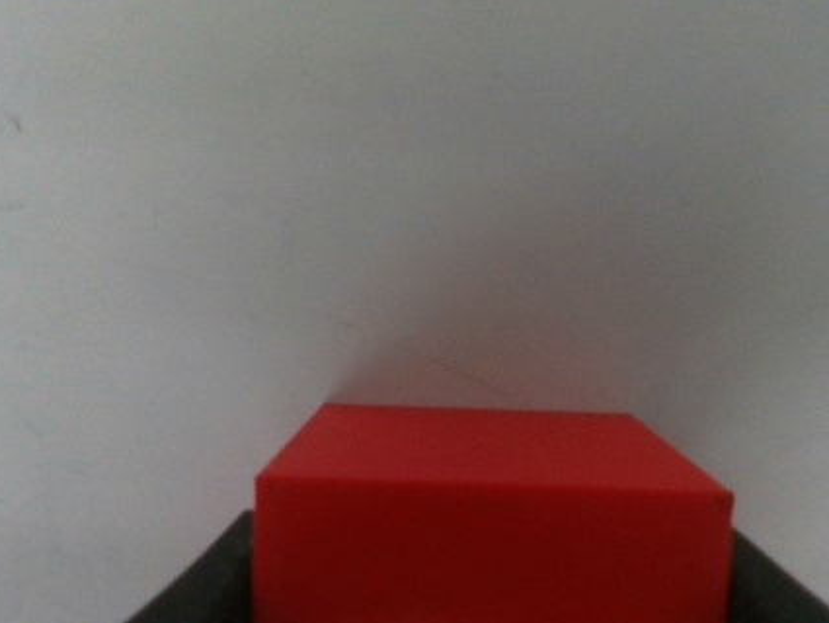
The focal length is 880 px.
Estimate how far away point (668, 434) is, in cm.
13.6
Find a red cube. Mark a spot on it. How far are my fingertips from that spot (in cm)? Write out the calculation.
Where the fingertips would meet: at (466, 590), depth ≈ 11.9 cm
Red cube: at (492, 543), depth ≈ 9.3 cm
Ahead = object depth - fingertip depth = 9.3 - 11.9 = -2.6 cm
Right of the fingertips ≈ 0.1 cm
Down from the fingertips ≈ -1.2 cm
Total distance = √(ahead² + right² + down²) = √((-2.6)² + 0.1² + (-1.2)²) = 2.9 cm
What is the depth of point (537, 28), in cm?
13.2
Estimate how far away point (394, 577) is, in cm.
9.4
